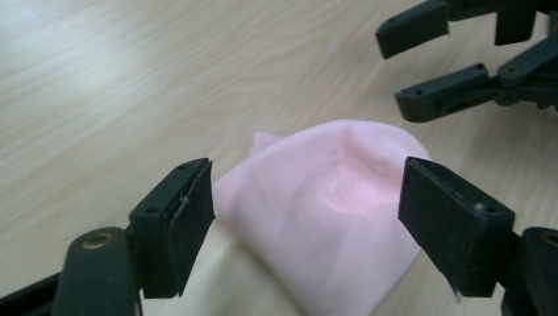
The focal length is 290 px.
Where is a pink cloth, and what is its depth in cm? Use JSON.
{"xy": [307, 202], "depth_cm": 13.6}
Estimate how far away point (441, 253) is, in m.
0.079
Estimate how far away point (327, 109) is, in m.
0.194
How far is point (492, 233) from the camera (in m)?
0.065
